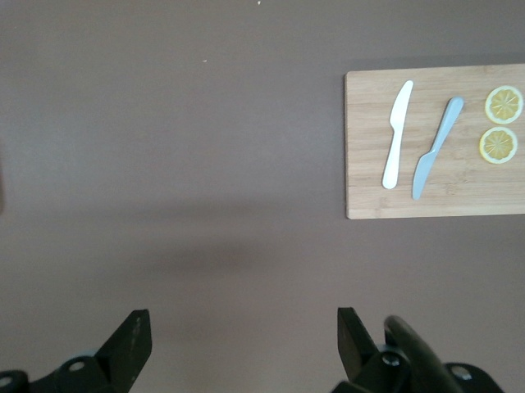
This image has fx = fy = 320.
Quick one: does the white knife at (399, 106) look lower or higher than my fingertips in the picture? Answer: The white knife at (399, 106) is higher in the picture.
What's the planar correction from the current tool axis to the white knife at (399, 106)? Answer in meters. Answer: Move the gripper 0.227 m to the right and 0.163 m up.
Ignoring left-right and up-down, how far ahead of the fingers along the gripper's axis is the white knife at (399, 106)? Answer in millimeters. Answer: Close to 351 mm.
